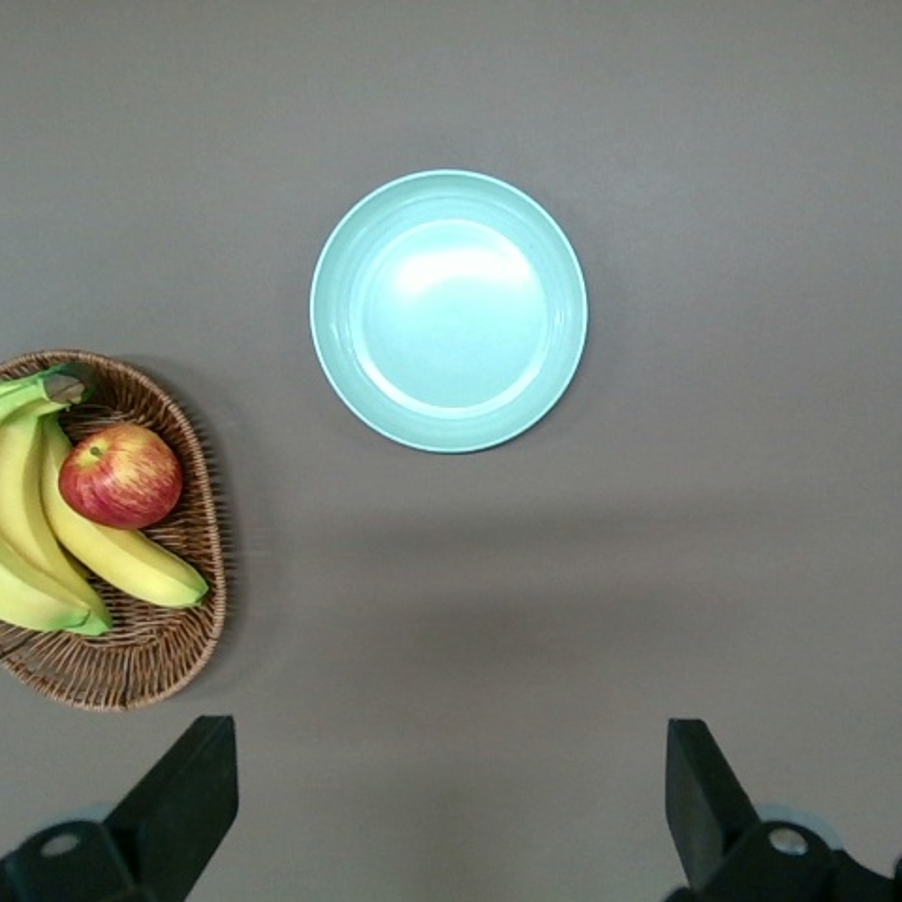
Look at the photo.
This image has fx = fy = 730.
The TCP, moving up or down in the tool frame to center on the plate at (446, 290), needs to go 15.3 centimetres up.
In the plane at right angles to the fingers, the tool must move to align with the red apple by 24.8 centimetres to the left and 2.3 centimetres up.
Seen from the wrist camera, the plate at (446, 290) is offset from the fingertips by 3.0 centimetres to the left.
Along the camera's viewing axis, the red apple is 49.2 centimetres out.
